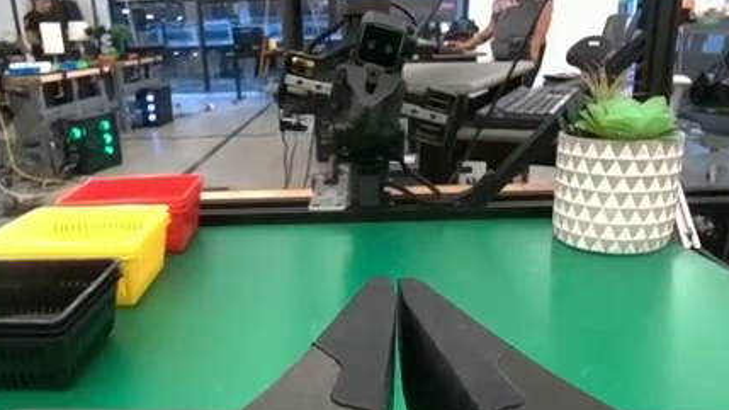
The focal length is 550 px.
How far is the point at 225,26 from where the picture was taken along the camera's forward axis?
17.913 ft

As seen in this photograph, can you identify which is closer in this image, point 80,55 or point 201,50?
point 80,55

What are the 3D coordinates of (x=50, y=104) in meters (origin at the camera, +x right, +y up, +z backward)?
(-2.782, 0.886, -4.728)

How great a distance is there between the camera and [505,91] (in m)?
1.283

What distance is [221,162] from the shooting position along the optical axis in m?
4.561

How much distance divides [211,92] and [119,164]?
137.0 cm

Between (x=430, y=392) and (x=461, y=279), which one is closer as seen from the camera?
(x=430, y=392)

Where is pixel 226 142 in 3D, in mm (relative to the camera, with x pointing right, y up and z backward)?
(-1306, 592, -5158)

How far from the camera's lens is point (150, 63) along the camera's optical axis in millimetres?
5418

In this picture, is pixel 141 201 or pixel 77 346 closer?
pixel 77 346

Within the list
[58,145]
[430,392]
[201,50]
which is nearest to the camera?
[430,392]

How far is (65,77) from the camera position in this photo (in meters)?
4.576

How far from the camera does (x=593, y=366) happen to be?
0.415 meters

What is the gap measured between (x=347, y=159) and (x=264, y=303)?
0.919ft

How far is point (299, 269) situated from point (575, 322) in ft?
0.925

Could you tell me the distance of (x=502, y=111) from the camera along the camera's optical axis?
1.028 metres

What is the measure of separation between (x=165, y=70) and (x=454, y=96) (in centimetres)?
556.8

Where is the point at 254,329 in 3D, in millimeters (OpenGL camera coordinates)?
(-98, -110, -482)

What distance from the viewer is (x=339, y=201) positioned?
2.521ft

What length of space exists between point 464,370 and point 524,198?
762 millimetres

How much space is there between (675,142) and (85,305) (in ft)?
1.941

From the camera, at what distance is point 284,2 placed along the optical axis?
1.127 metres

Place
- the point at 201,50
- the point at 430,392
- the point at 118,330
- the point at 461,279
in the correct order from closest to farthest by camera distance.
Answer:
the point at 430,392 → the point at 118,330 → the point at 461,279 → the point at 201,50
